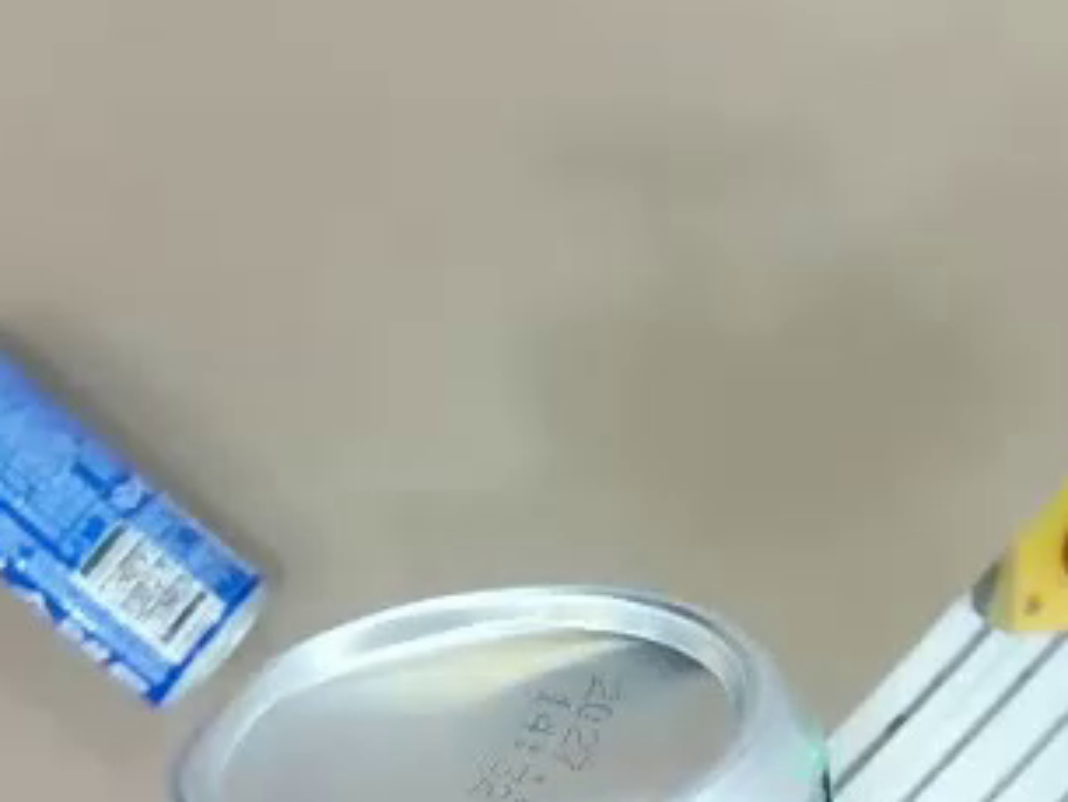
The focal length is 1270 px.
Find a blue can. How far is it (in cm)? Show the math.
Location: (43, 502)
Endpoints: (0, 576), (111, 445)
Apparent size = sqrt((111 - 0)^2 + (576 - 445)^2) = 172 px
True size ≈ 5.2 cm
Depth = focal length * true size / apparent size = 1270 * 5.2 / 172 = 38.4 cm
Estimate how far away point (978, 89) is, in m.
0.361
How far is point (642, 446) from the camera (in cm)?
39.1
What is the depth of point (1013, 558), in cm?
46.5
